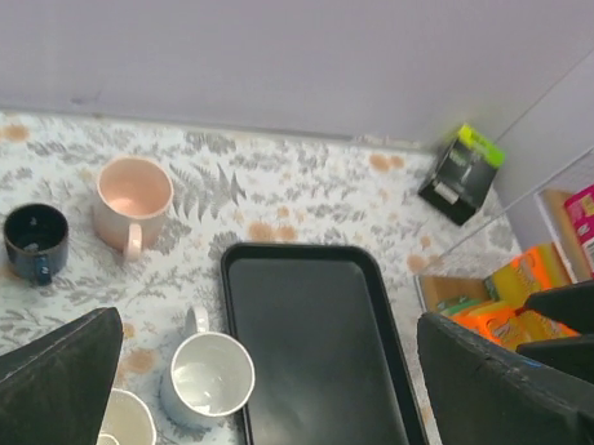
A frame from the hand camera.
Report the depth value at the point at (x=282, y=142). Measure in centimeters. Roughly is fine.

about 84 cm

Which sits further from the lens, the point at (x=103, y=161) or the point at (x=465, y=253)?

the point at (x=465, y=253)

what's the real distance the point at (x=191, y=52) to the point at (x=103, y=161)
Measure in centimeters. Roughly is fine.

about 19 cm

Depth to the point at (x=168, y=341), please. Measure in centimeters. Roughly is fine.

about 59 cm

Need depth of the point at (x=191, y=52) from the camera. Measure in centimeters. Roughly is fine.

about 69 cm

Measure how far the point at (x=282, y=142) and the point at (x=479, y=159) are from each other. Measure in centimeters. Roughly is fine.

about 37 cm

